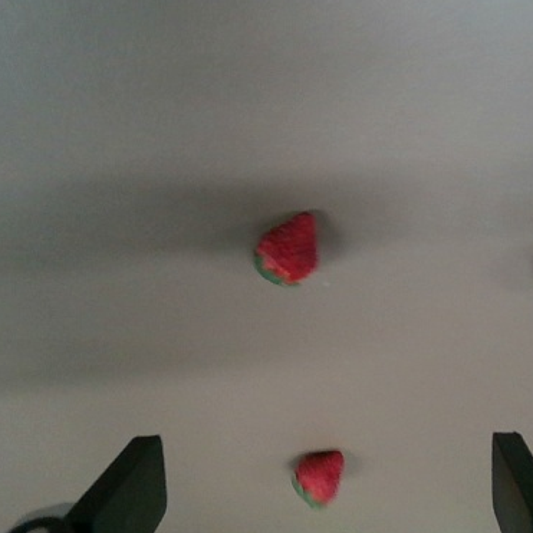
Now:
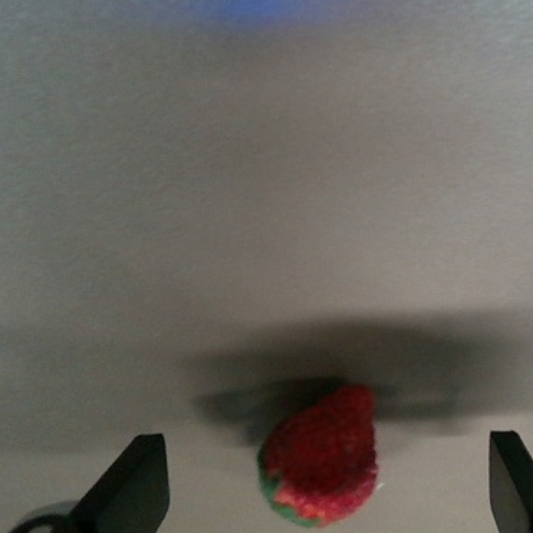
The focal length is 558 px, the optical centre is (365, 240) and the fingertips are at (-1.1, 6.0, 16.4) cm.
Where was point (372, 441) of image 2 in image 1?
[314, 243]
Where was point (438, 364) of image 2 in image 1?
[350, 200]
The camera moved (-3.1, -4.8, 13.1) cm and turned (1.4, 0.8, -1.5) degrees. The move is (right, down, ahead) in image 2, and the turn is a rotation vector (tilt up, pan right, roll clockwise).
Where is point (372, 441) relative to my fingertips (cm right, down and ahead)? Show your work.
Same point in image 1: (314, 243)
Lens distortion: small
Corrected for the turn = (314, 243) rotated by (-1.4, -0.8, 1.5) degrees = (306, 255)
Parallax in y = 255 − 441 = -186 px
Pixels from centre = 255 − 240 = 15 px
Depth = (focal length × move down − pixels from centre × move ahead) ÷ parallax = (558 × (-4.8) − 15 × 13.1) ÷ (-186) = (-2678.4 − 196.5) ÷ (-186) = -2874.9 ÷ (-186) = 15.5 cm
Right of the camera = (x − centre x) × depth ÷ focal length = (372 − 365) × 15.5 ÷ 558 = 0.2 cm
Down from the camera = (y − centre y) × depth ÷ focal length = (441 − 240) × 15.5 ÷ 558 = 5.6 cm
Offset = (right, down, depth) − fingertips = (0.2, 5.6, 15.5) − (-1.1, 6.0, 16.4) = (1.3, -0.4, -0.9) cm
Between the fingers? yes
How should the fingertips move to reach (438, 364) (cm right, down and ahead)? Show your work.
Same point in image 1: (350, 200)
Lens distortion: small
Corrected for the turn = (350, 200) rotated by (-1.4, -0.8, 1.5) degrees = (343, 213)
Parallax in y = 213 − 364 = -151 px
Pixels from centre = 213 − 240 = -27 px
Depth = (focal length × move down − pixels from centre × move ahead) ÷ parallax = (558 × (-4.8) − (-27) × 13.1) ÷ (-151) = (-2678.4 − (-353.7)) ÷ (-151) = -2324.7 ÷ (-151) = 15.4 cm
Right of the camera = (x − centre x) × depth ÷ focal length = (438 − 365) × 15.4 ÷ 558 = 2.0 cm
Down from the camera = (y − centre y) × depth ÷ focal length = (364 − 240) × 15.4 ÷ 558 = 3.4 cm
Offset = (right, down, depth) − fingertips = (2.0, 3.4, 15.4) − (-1.1, 6.0, 16.4) = (3.1, -2.6, -1.0) cm
Between the fingers? no
